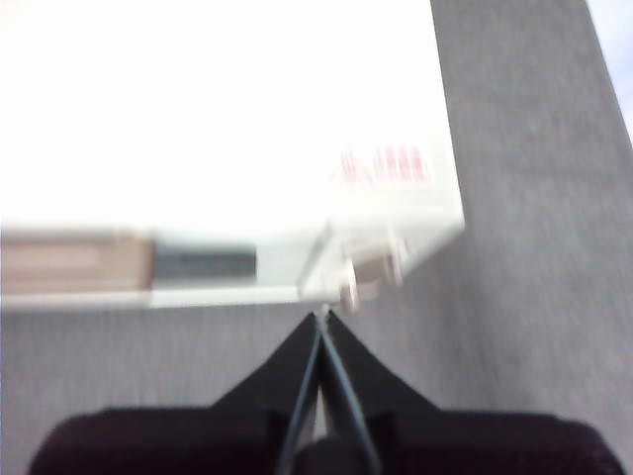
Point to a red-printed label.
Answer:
[386, 166]

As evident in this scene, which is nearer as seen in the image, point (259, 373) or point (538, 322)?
point (259, 373)

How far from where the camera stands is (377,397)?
8.3 cm

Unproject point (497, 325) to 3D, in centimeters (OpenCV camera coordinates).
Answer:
(16.0, 8.2, 41.2)

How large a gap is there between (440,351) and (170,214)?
0.289 meters

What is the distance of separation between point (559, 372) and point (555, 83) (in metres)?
0.324

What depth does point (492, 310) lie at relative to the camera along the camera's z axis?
41.5cm

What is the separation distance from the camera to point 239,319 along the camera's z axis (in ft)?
1.227

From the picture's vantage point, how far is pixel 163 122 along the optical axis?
0.651ft

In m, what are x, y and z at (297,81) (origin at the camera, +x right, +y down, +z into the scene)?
(-0.013, -0.075, 0.216)

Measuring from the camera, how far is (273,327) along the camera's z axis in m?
0.377

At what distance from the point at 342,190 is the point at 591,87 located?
471mm

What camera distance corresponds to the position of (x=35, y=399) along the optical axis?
0.331m

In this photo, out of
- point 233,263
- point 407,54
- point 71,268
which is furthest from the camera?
point 233,263

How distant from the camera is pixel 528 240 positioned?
44.5 centimetres

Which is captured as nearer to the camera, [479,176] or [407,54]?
[407,54]

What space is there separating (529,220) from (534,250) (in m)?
0.032

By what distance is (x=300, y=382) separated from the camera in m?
0.088
